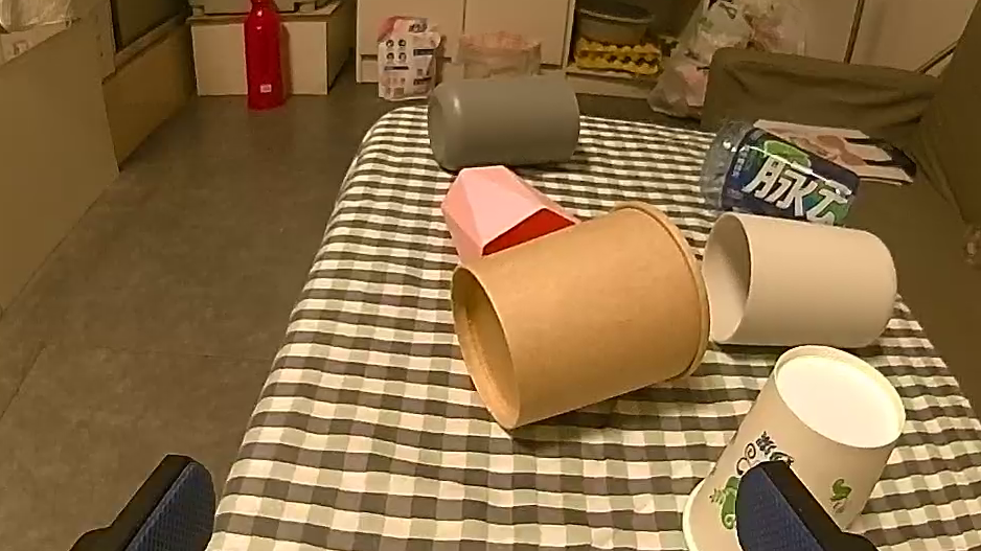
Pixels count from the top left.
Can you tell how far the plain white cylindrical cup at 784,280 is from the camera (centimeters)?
29.1
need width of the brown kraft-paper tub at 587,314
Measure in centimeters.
7.1
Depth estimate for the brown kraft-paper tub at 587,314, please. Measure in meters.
0.240
